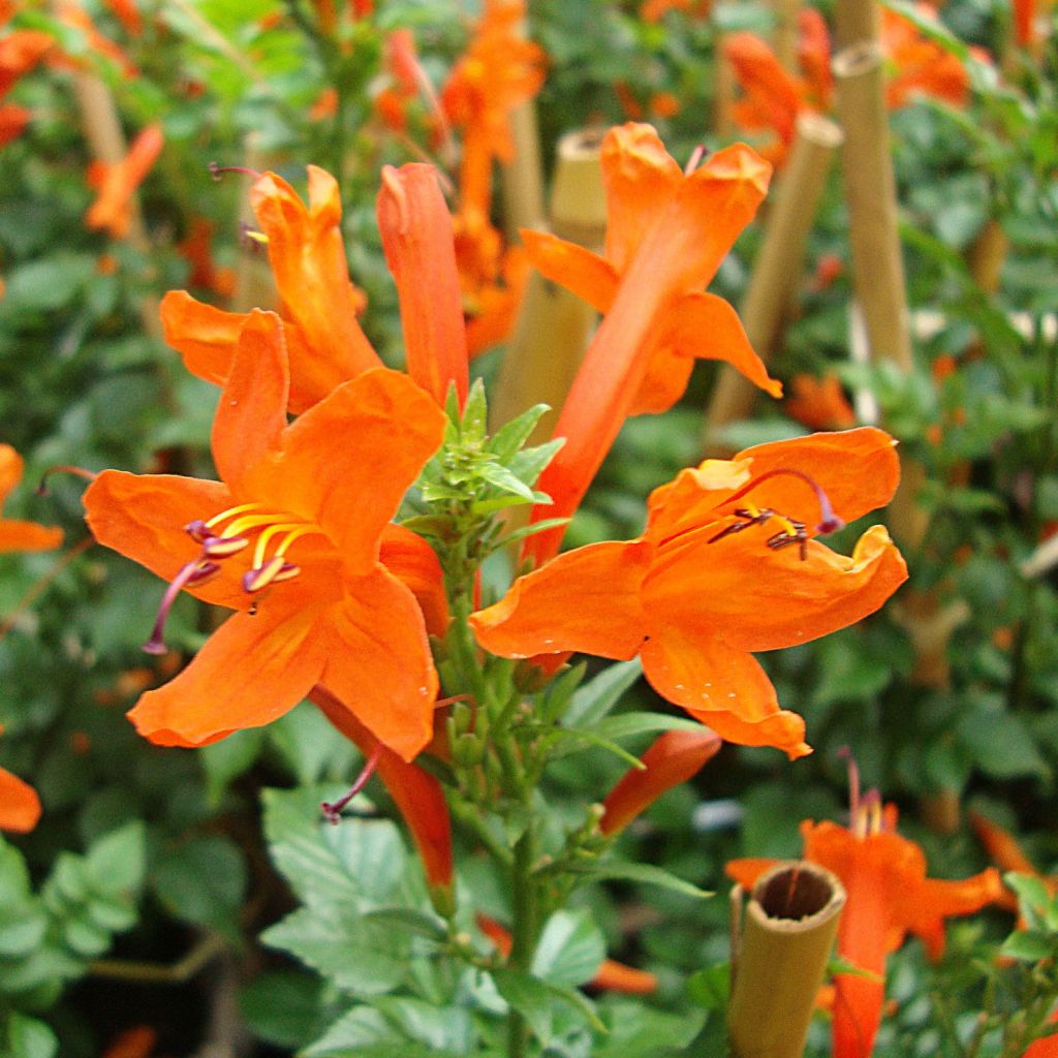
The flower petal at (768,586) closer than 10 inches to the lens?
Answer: yep
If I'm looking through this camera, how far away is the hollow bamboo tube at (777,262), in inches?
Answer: 15.8 inches
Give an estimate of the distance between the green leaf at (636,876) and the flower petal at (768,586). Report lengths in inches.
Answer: 1.6 inches
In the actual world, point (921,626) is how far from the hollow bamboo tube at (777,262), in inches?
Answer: 3.5 inches
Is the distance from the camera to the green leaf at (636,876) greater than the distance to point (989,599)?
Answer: nope
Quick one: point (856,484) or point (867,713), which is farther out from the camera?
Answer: point (867,713)
